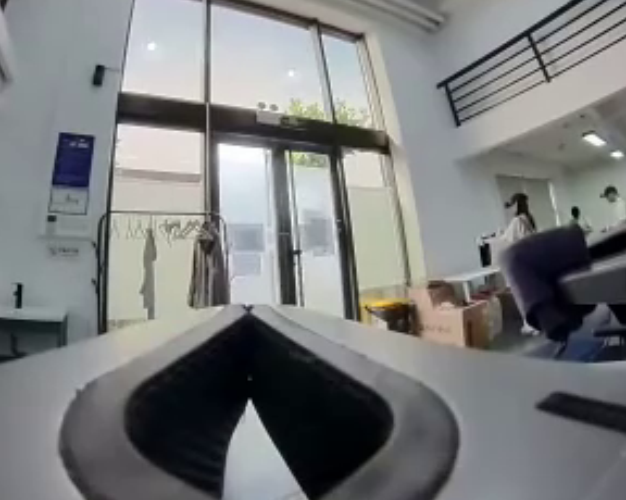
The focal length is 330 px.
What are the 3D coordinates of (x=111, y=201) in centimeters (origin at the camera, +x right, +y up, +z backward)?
(-161.2, 32.5, -233.7)

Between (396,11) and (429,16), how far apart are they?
59.6cm

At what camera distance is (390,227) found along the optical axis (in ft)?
13.497

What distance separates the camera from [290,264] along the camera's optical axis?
3324mm

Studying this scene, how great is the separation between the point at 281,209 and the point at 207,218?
0.804 metres

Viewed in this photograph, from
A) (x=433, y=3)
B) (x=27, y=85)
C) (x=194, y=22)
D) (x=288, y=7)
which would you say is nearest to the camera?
(x=27, y=85)

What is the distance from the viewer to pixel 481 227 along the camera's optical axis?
4708 millimetres

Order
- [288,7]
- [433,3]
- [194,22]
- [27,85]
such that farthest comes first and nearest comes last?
[433,3] > [288,7] > [194,22] > [27,85]

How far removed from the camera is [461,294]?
3783 mm

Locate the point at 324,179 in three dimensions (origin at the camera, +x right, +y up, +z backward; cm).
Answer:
(14.6, 77.4, -365.2)

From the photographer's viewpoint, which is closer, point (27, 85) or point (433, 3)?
point (27, 85)

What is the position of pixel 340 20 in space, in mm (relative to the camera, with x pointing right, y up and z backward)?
(507, 3111, -3854)

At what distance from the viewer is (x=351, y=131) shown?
3.874 meters

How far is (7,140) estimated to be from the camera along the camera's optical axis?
169.0 cm

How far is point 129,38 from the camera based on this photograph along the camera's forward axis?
93.79 inches

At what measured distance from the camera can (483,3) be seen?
12.430 feet

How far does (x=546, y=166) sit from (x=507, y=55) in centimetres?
384.4

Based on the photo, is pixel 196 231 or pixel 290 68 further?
pixel 290 68

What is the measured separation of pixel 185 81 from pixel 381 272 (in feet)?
9.893

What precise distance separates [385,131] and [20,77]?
163.92 inches

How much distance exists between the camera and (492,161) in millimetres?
5128

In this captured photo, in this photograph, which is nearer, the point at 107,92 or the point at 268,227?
the point at 107,92

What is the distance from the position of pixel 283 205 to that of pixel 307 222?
12.87 inches
